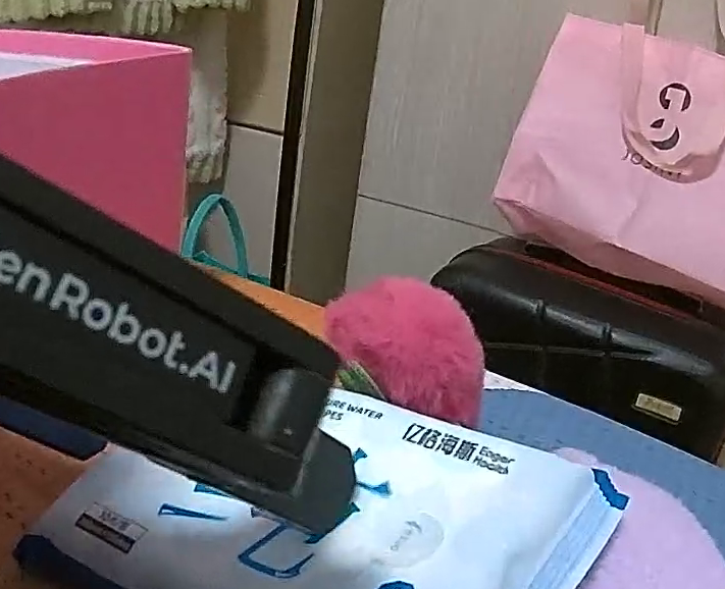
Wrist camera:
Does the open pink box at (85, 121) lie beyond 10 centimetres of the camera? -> Yes.
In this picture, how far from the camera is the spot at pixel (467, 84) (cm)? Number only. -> 94.6
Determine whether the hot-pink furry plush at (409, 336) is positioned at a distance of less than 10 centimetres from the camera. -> No.
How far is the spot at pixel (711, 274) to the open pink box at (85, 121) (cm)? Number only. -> 64.7
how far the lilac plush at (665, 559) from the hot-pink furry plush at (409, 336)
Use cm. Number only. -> 9.1
